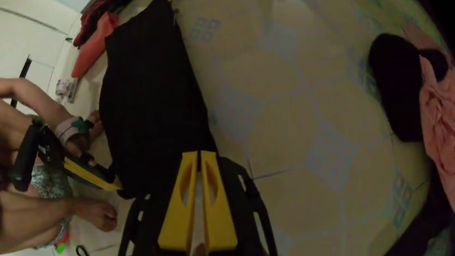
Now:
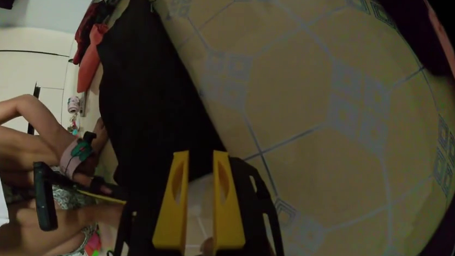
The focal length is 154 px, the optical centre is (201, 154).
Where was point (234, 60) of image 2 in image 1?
[244, 99]
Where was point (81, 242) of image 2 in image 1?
[56, 234]
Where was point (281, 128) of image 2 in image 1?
[270, 161]
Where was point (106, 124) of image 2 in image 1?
[103, 118]
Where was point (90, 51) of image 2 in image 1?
[96, 39]
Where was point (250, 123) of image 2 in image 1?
[248, 153]
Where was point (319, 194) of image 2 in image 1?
[291, 213]
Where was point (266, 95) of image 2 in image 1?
[264, 134]
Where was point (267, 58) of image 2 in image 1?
[271, 106]
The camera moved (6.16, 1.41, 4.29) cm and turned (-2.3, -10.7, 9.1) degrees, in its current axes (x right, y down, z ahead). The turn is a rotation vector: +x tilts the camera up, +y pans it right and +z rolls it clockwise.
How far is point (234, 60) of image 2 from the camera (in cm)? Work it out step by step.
Same point in image 1: (244, 99)
Lens distortion: too large to triangulate
Estimated depth ~ 20.6 cm
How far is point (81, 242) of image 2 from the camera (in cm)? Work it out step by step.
Same point in image 1: (56, 234)
Lens distortion: too large to triangulate
Estimated depth ~ 44.0 cm
